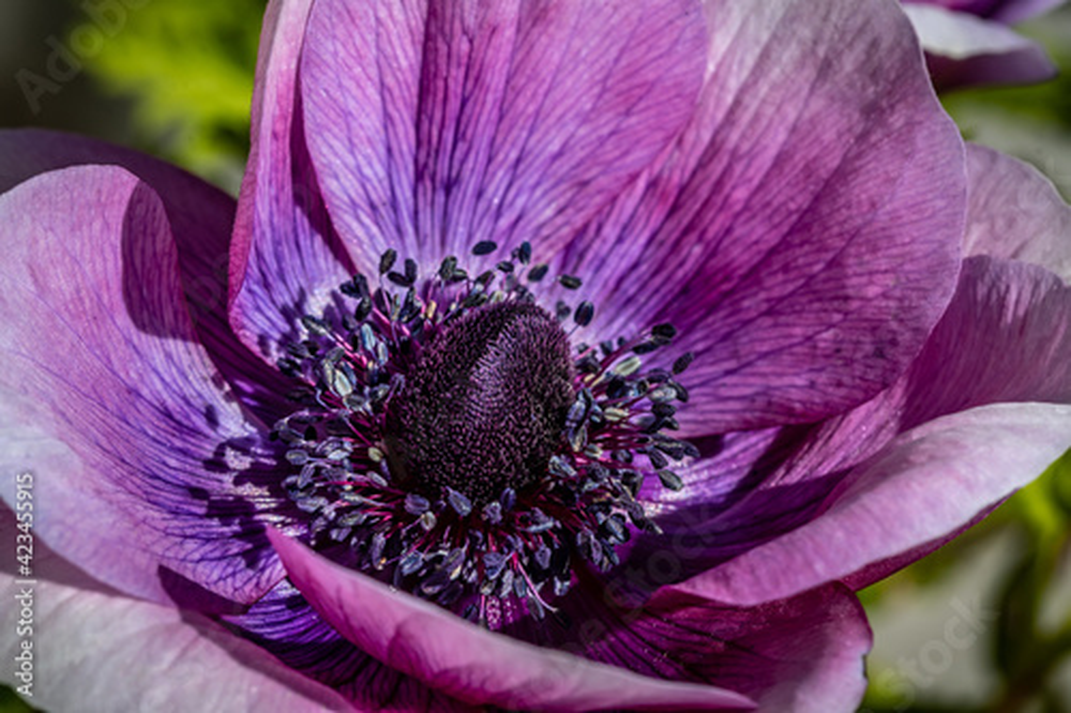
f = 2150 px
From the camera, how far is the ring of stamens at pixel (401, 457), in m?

0.129 metres

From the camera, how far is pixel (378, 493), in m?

0.130 metres

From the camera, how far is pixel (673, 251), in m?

0.137 metres

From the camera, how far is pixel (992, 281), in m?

0.123 metres

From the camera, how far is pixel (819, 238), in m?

0.130 metres

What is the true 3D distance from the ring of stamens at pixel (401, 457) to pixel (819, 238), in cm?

2.8 centimetres

